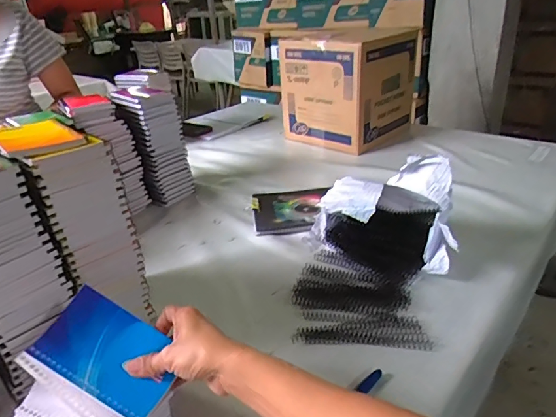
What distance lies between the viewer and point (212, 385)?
0.371 metres

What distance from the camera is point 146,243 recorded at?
2.627 ft

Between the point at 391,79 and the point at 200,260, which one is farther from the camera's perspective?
the point at 391,79

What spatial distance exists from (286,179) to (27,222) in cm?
64.5

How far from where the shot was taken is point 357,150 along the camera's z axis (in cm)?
108.4

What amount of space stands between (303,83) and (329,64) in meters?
0.102

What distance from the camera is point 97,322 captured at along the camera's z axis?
1.350 ft

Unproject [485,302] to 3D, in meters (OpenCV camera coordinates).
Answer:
(0.284, 0.130, 0.580)

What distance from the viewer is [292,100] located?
1.157m

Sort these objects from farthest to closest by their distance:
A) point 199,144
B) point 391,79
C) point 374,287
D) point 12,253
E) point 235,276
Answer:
point 199,144 > point 391,79 > point 235,276 > point 374,287 > point 12,253

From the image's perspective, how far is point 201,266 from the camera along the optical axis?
2.367 feet

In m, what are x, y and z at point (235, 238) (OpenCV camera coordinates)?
(-0.078, 0.055, 0.783)

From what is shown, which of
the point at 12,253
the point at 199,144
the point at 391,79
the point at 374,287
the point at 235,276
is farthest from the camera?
the point at 199,144

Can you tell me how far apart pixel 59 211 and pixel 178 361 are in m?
0.228

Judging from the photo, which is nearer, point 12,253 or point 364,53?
point 12,253

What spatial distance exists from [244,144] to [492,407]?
103.7cm

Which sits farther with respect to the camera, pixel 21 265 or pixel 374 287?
pixel 374 287

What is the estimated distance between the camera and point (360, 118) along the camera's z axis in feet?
3.414

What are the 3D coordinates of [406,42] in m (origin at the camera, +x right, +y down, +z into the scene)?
(0.326, -0.423, 1.072)

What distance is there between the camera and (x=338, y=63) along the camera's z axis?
1.018 m

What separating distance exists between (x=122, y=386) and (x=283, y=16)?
1.853 metres

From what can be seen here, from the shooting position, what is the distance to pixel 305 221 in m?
0.785

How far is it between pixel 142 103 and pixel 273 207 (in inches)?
13.11
